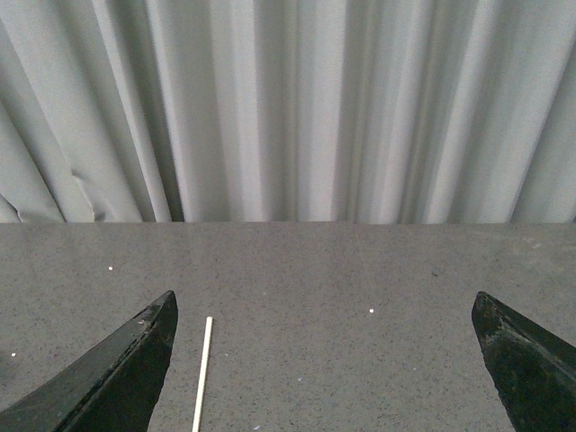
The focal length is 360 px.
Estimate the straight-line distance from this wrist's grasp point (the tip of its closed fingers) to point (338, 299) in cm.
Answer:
42.5

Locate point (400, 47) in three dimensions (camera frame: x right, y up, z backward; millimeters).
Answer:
(174, 269, -553)

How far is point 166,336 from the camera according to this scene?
0.294 feet

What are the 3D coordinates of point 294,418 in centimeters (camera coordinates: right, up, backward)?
(0.7, -20.2, -36.2)

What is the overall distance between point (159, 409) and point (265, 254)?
29.1 cm

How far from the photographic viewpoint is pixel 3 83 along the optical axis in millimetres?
575

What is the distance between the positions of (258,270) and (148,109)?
333mm

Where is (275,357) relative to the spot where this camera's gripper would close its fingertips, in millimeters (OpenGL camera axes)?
(-23, -142, -327)

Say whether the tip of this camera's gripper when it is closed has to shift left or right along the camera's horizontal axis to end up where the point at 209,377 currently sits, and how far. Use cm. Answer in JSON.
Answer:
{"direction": "left", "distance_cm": 9.7}

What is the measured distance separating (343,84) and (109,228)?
1.638ft

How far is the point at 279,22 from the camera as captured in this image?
552 millimetres

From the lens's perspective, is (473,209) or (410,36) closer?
(410,36)

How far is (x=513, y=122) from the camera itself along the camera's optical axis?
602mm

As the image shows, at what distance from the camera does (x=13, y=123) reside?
23.97 inches

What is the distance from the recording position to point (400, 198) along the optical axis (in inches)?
27.34

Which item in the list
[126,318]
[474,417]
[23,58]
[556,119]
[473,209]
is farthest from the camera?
[473,209]

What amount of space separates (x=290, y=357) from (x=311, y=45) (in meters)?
0.462

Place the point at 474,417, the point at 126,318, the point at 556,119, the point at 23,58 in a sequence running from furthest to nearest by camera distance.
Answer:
the point at 556,119 > the point at 23,58 > the point at 126,318 > the point at 474,417

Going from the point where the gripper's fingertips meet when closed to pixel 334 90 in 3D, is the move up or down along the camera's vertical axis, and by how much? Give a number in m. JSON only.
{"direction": "up", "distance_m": 0.234}

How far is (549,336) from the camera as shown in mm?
79

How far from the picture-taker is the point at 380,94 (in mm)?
605

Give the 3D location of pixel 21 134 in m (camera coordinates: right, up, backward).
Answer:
(-0.468, 0.150, -0.622)

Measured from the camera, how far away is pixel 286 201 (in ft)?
2.382

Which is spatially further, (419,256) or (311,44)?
(419,256)

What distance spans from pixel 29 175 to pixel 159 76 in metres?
0.311

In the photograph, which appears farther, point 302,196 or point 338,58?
point 302,196

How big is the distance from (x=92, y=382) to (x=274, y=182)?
62.5 centimetres
